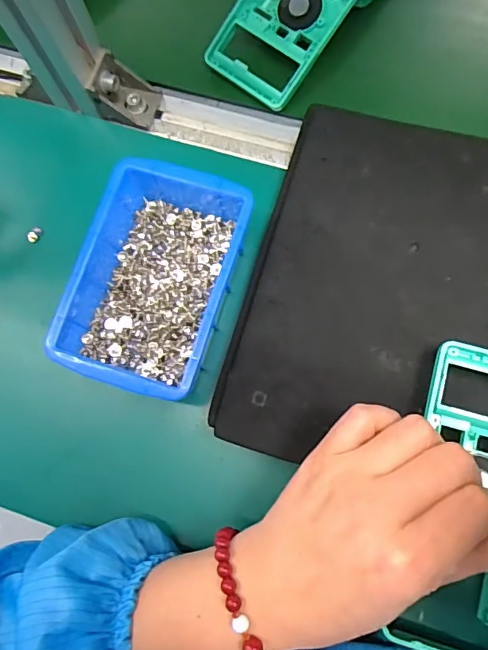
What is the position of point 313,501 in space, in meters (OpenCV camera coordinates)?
(0.034, 0.085, 0.232)

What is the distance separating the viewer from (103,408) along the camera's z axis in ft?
1.202

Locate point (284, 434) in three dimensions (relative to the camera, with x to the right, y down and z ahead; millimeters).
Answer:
(25, 69, 303)

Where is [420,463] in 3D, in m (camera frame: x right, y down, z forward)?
(0.079, 0.062, 0.216)

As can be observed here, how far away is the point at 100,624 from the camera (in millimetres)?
240

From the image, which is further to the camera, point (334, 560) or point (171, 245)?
point (171, 245)

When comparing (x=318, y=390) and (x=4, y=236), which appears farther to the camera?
(x=4, y=236)

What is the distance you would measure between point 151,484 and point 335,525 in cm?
17.1

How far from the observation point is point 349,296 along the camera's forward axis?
321 mm

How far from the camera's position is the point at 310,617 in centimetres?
22.1

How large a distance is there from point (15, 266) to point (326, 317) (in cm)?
24.9

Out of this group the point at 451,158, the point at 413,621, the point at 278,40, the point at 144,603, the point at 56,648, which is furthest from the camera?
the point at 278,40

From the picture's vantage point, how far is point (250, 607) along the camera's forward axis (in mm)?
233

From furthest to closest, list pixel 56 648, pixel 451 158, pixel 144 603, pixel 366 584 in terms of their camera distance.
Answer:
pixel 451 158, pixel 144 603, pixel 56 648, pixel 366 584

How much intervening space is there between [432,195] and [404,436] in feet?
0.603

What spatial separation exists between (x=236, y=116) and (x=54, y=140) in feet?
0.526

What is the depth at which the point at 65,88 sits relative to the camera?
366 millimetres

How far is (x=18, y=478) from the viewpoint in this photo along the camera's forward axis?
1.147 feet

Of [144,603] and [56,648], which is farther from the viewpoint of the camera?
[144,603]

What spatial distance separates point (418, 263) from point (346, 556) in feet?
0.644

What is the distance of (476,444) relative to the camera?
285mm

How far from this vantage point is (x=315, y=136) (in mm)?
347

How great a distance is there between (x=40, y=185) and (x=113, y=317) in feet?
0.508
